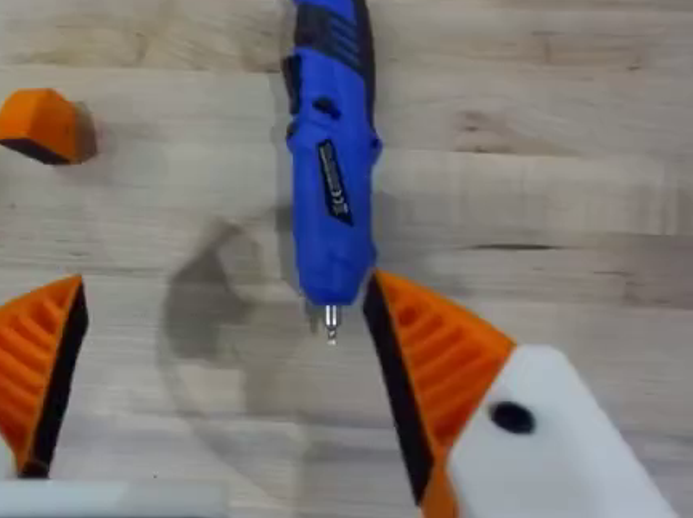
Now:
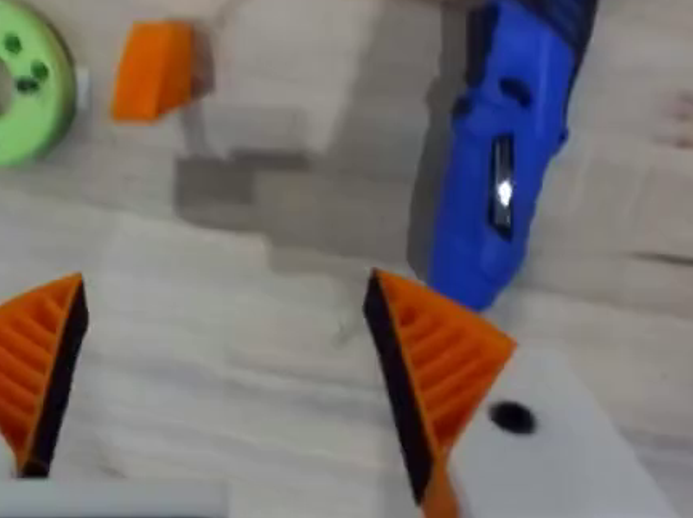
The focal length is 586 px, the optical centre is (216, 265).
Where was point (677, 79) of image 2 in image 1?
[456, 101]
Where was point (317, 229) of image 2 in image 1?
[201, 262]
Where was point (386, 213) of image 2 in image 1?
[258, 240]
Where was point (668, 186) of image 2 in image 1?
[480, 185]
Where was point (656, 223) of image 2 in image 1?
[482, 217]
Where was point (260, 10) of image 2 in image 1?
[126, 87]
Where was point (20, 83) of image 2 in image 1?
out of view
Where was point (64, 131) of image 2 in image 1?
out of view
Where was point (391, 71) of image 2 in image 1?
[237, 121]
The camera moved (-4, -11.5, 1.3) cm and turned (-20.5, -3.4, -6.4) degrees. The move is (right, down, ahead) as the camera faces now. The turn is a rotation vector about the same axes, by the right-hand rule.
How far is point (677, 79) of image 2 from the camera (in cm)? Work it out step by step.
Match in image 1: (456, 101)
Lens distortion: small
Corrected for the turn = (456, 101) rotated by (20.5, 3.4, 6.4) degrees = (581, -133)
Disparity in y = -133 - 79 = -212 px
Pixels from centre = -133 - 265 = -398 px
Depth = (focal length * move down - pixels from centre * move ahead) / disparity = (586 * (-11.5) - (-398) * 1.3) / (-212) = (-6739 - (-517.4)) / (-212) = -6221.6 / (-212) = 29.3 cm
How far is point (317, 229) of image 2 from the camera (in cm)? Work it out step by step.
Match in image 1: (201, 262)
Lens distortion: small
Corrected for the turn = (201, 262) rotated by (20.5, 3.4, 6.4) degrees = (249, 43)
Disparity in y = 43 - 229 = -186 px
Pixels from centre = 43 - 265 = -222 px
Depth = (focal length * move down - pixels from centre * move ahead) / disparity = (586 * (-11.5) - (-222) * 1.3) / (-186) = (-6739 - (-288.6)) / (-186) = -6450.4 / (-186) = 34.7 cm
